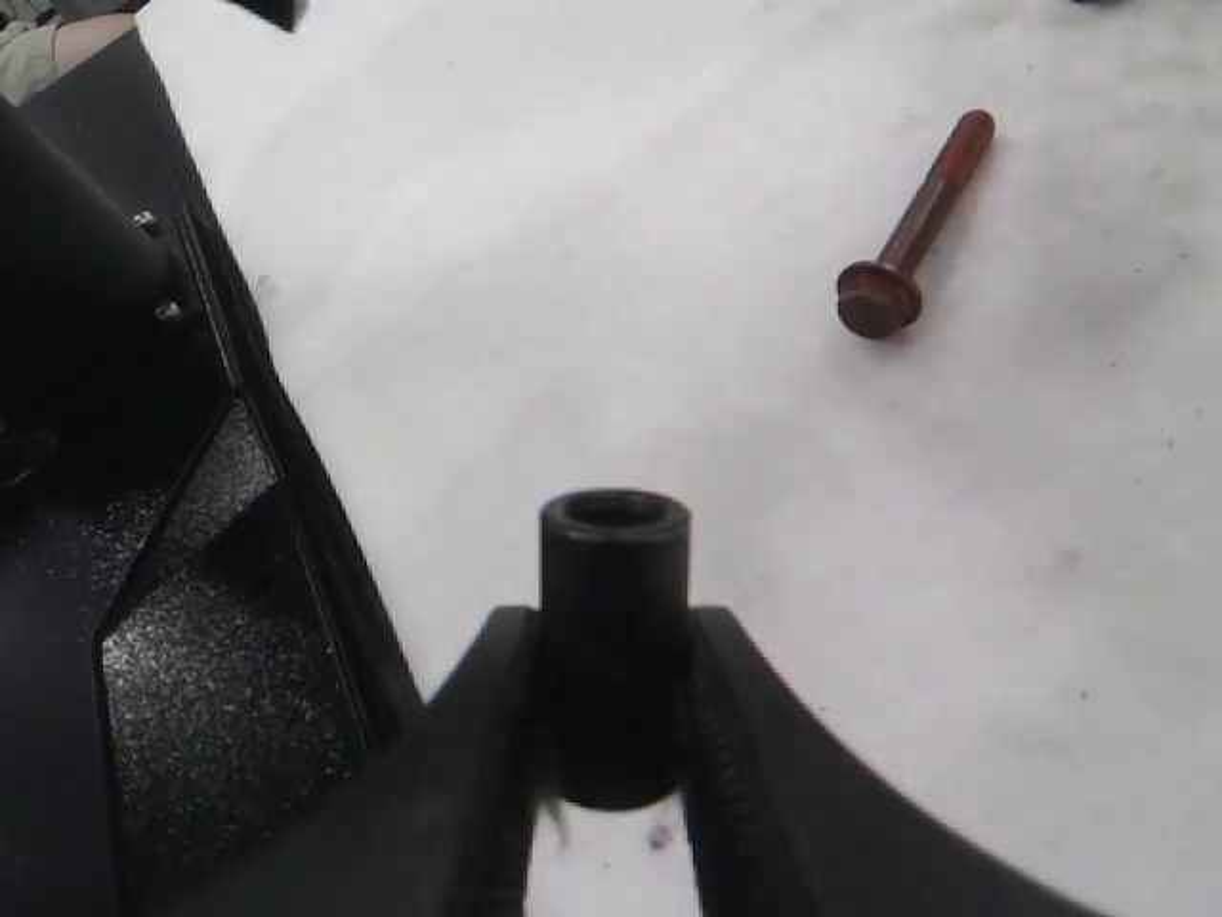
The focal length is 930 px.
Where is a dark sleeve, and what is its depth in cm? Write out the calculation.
Location: (615, 562)
Endpoints: (611, 809), (616, 490)
Apparent size = sqrt((616 - 611)^2 + (809 - 490)^2) = 319 px
True size ≈ 3.6 cm
Depth = focal length * true size / apparent size = 930 * 3.6 / 319 = 10.5 cm
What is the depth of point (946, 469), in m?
0.200
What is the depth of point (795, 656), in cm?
18.8
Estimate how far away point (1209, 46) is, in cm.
23.9
